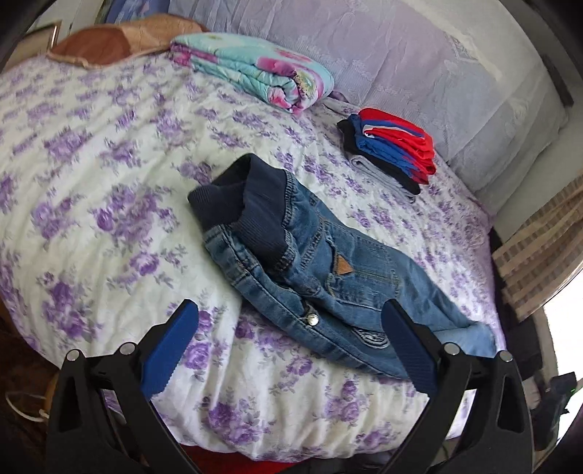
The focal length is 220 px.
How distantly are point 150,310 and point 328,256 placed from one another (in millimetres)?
174

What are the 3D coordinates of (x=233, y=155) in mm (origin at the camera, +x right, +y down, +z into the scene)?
(-72, -107, 267)

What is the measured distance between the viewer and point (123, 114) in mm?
205

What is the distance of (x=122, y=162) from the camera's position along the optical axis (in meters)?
0.166

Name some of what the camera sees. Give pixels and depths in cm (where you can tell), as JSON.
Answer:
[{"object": "brown pillow", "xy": [109, 39]}, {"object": "folded flowered quilt", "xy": [255, 68], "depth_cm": 42.1}, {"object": "purple-flowered cover", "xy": [109, 189], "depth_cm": 14.6}]

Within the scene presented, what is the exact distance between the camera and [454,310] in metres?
0.302

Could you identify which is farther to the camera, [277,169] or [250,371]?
[277,169]

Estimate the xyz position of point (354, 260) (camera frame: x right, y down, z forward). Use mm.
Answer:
(76, 24, 254)

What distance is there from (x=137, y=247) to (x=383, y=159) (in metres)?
0.531

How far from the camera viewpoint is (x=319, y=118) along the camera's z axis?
59.6 cm

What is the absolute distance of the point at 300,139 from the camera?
0.415m

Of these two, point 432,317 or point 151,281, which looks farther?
point 432,317

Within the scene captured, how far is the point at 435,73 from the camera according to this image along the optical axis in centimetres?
54.5

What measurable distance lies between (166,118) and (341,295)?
1.018 feet

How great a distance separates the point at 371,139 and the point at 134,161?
1.568 feet

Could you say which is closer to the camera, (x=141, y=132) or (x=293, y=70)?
(x=141, y=132)

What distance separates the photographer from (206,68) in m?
0.420

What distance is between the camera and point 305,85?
42.8 cm
